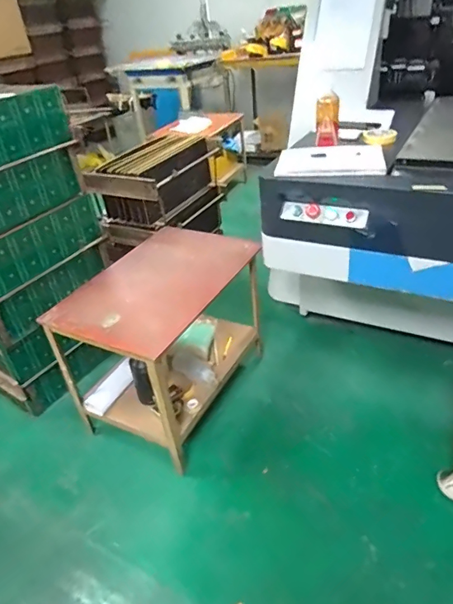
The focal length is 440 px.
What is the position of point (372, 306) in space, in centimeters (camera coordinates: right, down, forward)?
(58.7, 1.7, 177.6)

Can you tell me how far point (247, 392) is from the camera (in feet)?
5.25

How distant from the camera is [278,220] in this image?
1271mm

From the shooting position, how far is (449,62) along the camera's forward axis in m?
1.83

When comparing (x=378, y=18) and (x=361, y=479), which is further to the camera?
(x=378, y=18)

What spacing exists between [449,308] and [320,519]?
0.88m

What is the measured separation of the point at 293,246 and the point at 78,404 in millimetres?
890

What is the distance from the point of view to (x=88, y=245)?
159.0cm

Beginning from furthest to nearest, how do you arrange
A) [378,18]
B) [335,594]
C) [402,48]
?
[402,48] → [378,18] → [335,594]

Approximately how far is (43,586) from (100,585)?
6.03 inches

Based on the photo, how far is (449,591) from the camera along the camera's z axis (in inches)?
42.17

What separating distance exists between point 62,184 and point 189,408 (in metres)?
0.88

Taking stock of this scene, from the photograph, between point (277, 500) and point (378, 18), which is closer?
point (277, 500)

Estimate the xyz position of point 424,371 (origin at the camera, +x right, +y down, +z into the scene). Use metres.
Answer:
(0.741, 0.258, 1.646)

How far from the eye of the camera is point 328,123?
1.32 metres

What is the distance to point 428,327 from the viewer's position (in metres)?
1.67

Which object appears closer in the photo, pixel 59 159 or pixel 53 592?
pixel 53 592

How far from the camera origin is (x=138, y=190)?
69.14 inches

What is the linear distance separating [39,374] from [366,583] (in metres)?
1.22

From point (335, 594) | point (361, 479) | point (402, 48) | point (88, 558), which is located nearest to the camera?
point (335, 594)

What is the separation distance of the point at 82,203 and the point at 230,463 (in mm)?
991

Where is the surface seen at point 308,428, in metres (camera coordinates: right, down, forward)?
(0.272, 0.419, 1.463)

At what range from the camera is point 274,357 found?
193.0 cm
